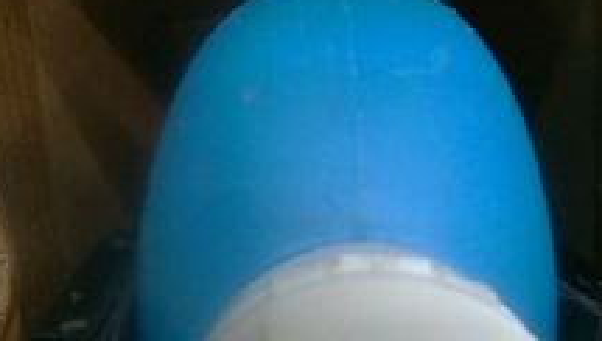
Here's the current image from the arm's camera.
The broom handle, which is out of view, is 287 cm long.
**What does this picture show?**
It is a blurry close-up of a smooth, rounded blue plastic object with a white rounded part in front of it, set against a dark background with brown wood-like surfaces at the sides.

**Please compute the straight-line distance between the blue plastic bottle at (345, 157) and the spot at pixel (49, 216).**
About 1.6 inches

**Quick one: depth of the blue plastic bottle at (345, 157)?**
About 2.7 inches

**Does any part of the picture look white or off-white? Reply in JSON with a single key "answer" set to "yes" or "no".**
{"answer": "yes"}

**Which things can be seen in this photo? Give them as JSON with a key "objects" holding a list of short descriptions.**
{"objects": ["rounded blue plastic object", "white rounded part with a ridged edge", "brown wood-like surface"]}

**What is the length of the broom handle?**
The broom handle is 287 cm long.

